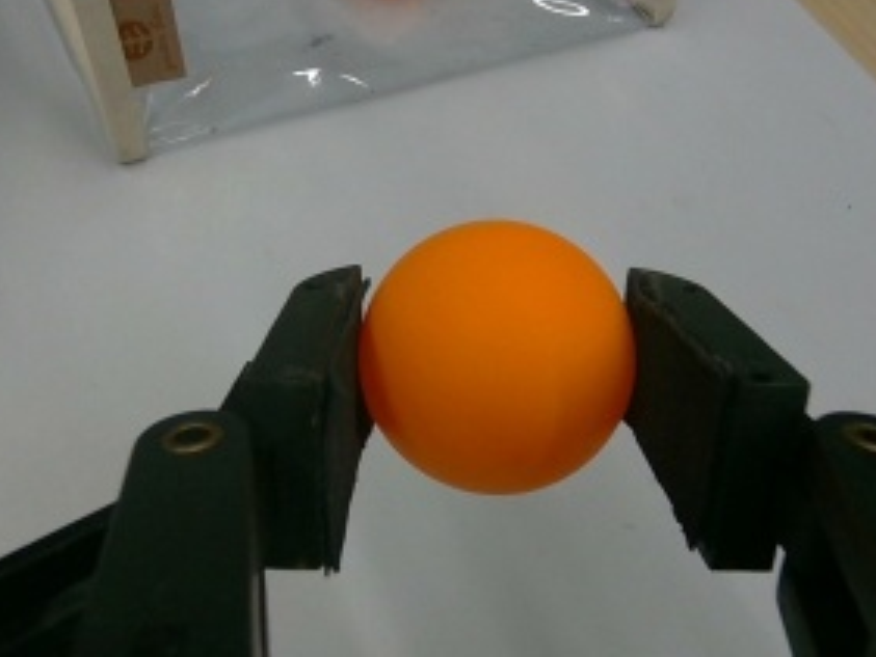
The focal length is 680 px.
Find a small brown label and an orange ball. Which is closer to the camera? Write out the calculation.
Small brown label: pixel (144, 7), depth ≈ 20.9 cm
Orange ball: pixel (497, 362), depth ≈ 7.3 cm
Compare the depths: 7.3 < 20.9
Answer: orange ball
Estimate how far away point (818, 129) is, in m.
0.304
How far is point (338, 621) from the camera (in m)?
0.183
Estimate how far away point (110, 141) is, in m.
0.231
